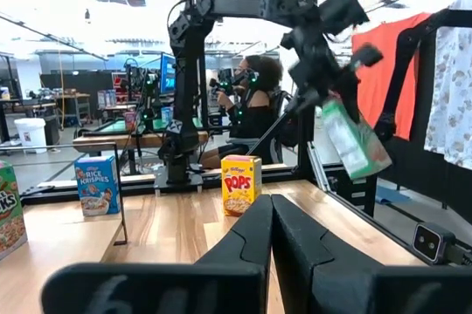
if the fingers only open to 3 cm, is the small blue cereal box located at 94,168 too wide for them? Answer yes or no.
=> Yes.
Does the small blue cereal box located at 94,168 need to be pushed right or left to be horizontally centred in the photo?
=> Right.
